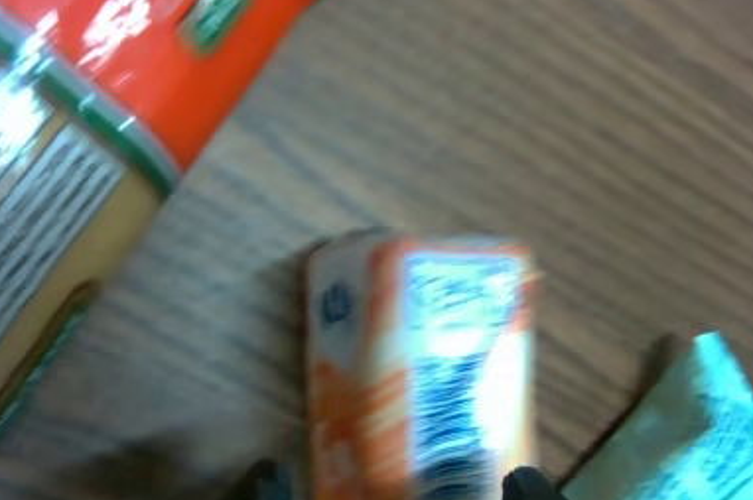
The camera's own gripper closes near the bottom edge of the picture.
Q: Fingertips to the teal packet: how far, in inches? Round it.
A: 4 inches
